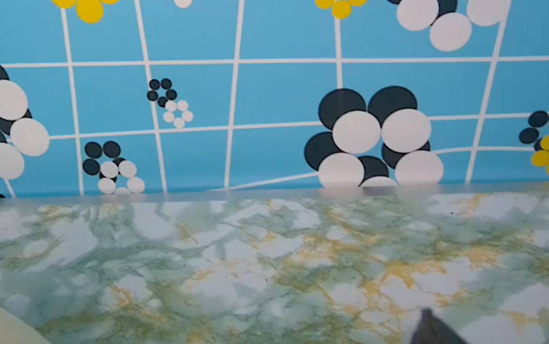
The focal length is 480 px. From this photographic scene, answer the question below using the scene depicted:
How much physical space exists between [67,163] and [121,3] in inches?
9.22

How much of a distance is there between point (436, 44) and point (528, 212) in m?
0.188

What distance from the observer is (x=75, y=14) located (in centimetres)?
50.7

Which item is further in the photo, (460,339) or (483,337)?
(483,337)

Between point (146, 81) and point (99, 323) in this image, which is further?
point (146, 81)

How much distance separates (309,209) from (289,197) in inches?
1.21

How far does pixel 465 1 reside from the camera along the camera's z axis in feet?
1.733

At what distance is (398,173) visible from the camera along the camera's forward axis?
25.36 inches

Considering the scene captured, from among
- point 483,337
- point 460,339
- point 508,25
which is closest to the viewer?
point 460,339

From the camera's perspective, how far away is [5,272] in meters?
0.511

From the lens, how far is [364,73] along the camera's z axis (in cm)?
56.9

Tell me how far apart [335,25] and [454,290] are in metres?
0.266

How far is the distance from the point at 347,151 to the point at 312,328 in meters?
0.226

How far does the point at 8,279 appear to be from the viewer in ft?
1.655

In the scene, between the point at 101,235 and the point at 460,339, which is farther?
the point at 101,235

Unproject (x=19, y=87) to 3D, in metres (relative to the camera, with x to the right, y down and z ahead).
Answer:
(-0.326, -0.099, 0.554)

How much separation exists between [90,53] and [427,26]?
385 mm

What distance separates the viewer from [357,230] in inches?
22.08

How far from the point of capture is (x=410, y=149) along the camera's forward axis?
24.72 inches

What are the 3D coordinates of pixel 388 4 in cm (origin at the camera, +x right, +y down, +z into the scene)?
(12.1, -17.2, 52.5)

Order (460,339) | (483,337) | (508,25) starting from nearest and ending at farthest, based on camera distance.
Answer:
(460,339), (483,337), (508,25)

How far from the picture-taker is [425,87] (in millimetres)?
583

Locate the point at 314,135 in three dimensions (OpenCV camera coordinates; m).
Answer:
(0.046, -0.047, 0.612)
